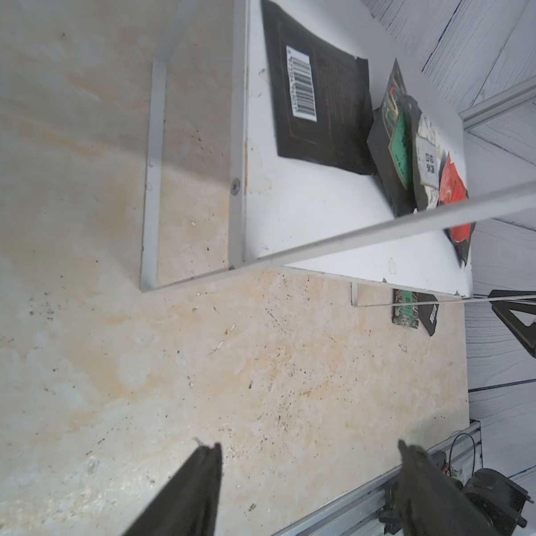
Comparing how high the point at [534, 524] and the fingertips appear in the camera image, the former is lower.
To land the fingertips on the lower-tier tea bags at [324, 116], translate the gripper 1.5cm to the right, 9.1cm up and 13.8cm forward.
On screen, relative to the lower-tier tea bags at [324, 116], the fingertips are lower.
